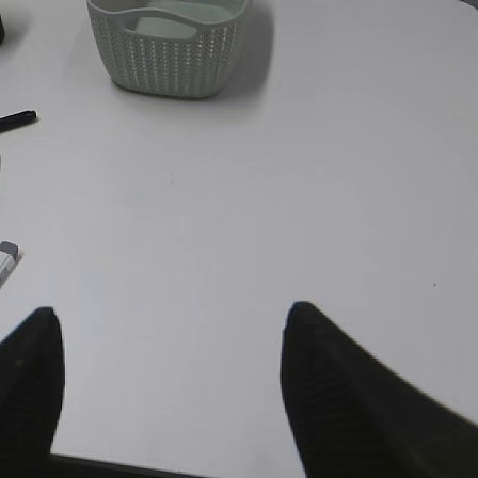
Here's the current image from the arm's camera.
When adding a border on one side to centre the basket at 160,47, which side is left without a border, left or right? Right.
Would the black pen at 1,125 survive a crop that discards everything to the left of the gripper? No.
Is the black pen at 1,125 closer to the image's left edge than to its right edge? Yes.
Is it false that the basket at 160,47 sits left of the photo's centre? No.
